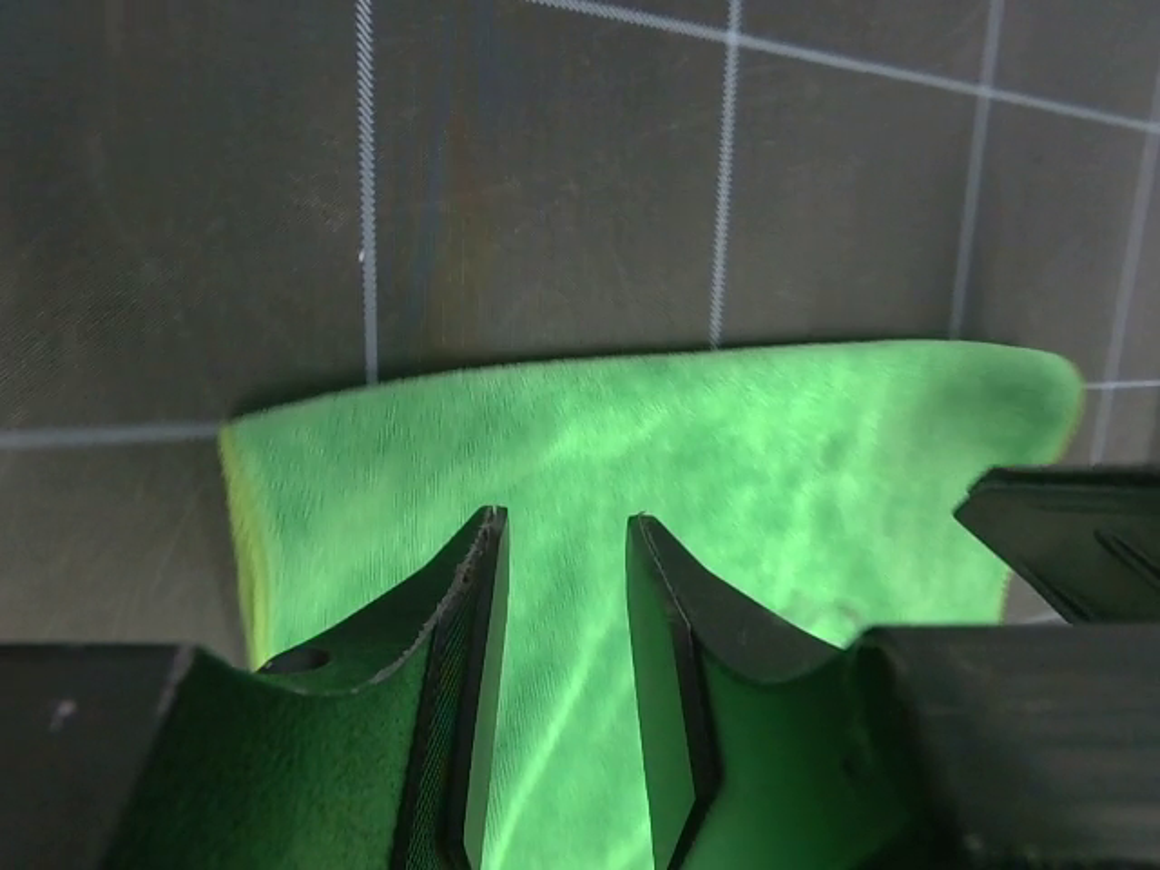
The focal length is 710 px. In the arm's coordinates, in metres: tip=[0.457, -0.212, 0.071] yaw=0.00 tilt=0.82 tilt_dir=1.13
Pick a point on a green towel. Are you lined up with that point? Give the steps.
Green towel: at (811, 470)
Going straight down, the gripper lands at: (484, 475)
Offset right in the image ~ 0.118 m
Offset up in the image ~ -0.009 m
Image right, in the arm's axes = (cos(yaw), sin(yaw)) = (cos(0.00), sin(0.00)) = (1.000, 0.000)
Image up, in the arm's axes = (-sin(yaw), cos(yaw)) = (0.000, 1.000)
Move = offset right * image right + offset up * image up = 0.118 * (1.000, 0.000) + (-0.009) * (0.000, 1.000) = (0.118, -0.009) m
Goal = tip + move = (0.457, -0.212) + (0.118, -0.009) = (0.575, -0.221) m
Length of the move = sqrt(0.118**2 + (-0.009)**2) = 0.118 m
Lined up (within 0.02 m)? 0.118 >= 0.02, so no
